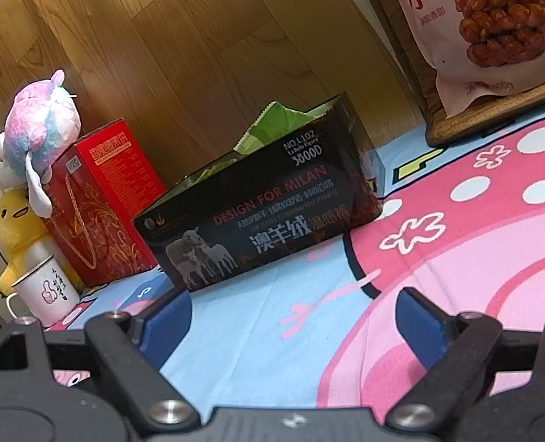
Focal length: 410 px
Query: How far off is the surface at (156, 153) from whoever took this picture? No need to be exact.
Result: ~63 cm.
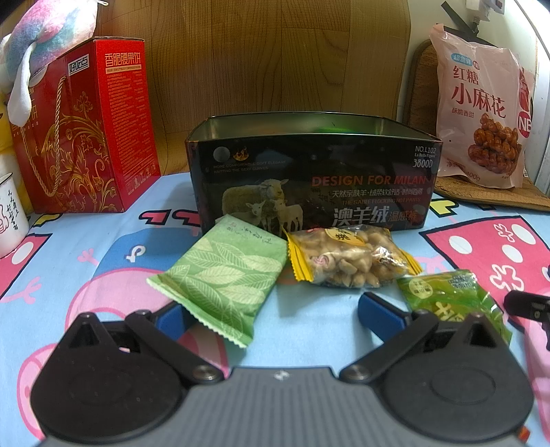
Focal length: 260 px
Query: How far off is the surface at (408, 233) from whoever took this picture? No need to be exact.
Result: ~22 cm.
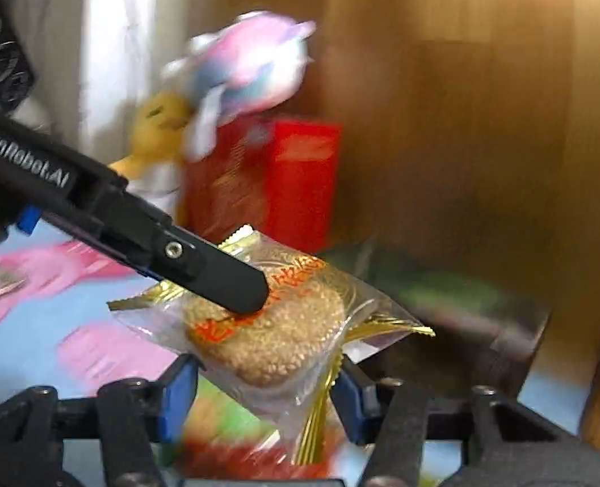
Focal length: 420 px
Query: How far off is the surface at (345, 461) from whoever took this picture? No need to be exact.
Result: ~25 cm.
